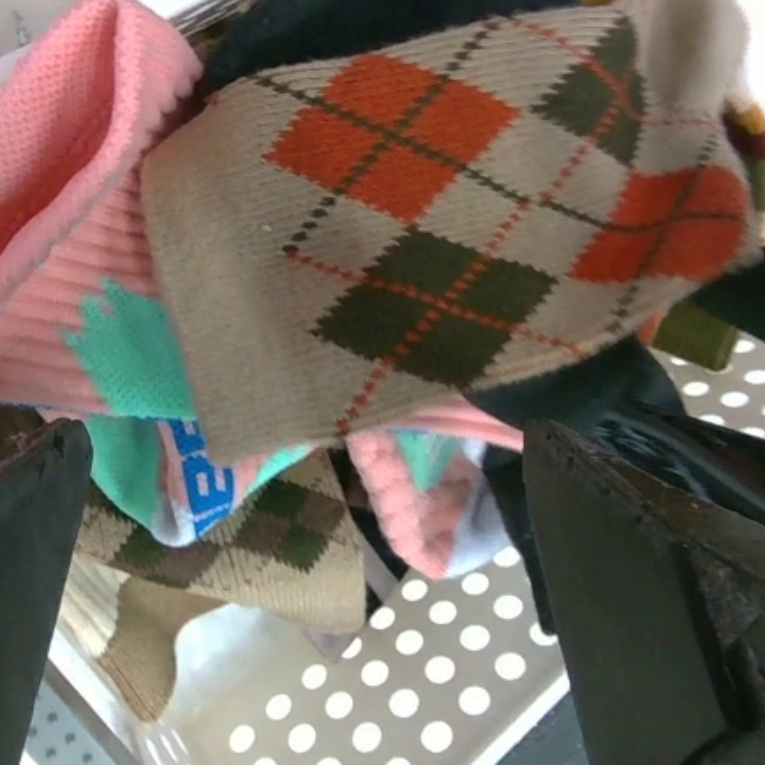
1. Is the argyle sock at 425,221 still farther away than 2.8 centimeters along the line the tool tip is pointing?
Yes
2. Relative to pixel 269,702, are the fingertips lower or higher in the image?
The fingertips are higher in the image.
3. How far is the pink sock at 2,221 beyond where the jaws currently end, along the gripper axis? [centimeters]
3.3 centimeters from the fingertips.
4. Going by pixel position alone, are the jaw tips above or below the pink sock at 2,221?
The jaw tips appear below the pink sock at 2,221 in the picture.
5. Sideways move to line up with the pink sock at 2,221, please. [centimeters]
My estimate is 5.9 centimeters to the left.
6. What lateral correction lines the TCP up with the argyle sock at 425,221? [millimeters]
My estimate is 25 millimeters to the right.
